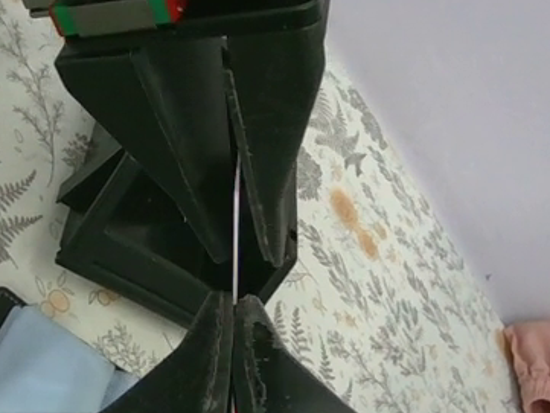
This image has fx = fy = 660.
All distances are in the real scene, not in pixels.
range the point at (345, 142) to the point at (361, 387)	0.266 meters.
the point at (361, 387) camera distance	0.515 meters.
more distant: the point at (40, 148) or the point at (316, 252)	The point at (316, 252).
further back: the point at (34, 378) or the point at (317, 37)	The point at (34, 378).
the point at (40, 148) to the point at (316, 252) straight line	0.254 meters.
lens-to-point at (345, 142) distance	0.683 meters.
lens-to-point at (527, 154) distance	0.738 meters.
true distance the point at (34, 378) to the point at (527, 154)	0.601 meters.
